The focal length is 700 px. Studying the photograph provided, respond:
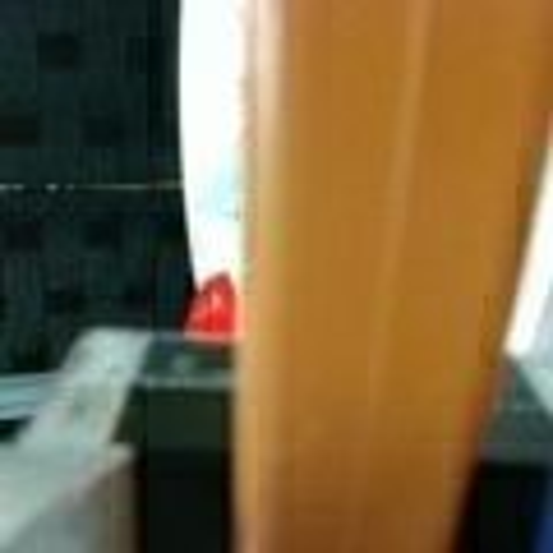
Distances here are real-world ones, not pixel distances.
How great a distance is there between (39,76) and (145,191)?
141 millimetres

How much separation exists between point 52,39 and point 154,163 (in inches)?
5.56

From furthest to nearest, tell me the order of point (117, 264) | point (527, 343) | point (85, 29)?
point (117, 264) > point (85, 29) > point (527, 343)

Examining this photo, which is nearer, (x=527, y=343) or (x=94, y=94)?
(x=527, y=343)

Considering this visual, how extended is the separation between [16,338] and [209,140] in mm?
516

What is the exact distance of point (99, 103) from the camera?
0.650m

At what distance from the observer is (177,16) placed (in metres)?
0.620

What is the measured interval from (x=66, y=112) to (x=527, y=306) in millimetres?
611

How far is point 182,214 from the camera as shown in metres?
0.725

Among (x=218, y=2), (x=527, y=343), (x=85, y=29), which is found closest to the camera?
(x=527, y=343)

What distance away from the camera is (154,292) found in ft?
2.480

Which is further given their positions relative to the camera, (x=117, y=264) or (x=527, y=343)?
(x=117, y=264)

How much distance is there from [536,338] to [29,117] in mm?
621

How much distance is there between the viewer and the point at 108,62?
2.068 feet

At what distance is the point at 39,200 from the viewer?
2.246 feet

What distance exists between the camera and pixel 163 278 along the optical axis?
751mm

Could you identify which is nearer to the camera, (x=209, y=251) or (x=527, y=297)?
(x=527, y=297)

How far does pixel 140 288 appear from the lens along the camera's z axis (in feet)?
2.460

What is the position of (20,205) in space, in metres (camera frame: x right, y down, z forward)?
(-0.269, -0.090, 0.682)

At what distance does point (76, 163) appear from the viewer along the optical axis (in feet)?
2.221

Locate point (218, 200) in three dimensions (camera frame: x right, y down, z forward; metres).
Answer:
(-0.032, -0.040, 0.281)

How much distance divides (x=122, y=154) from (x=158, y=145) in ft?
0.120

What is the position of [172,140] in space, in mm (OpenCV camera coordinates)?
(-124, -155, 687)
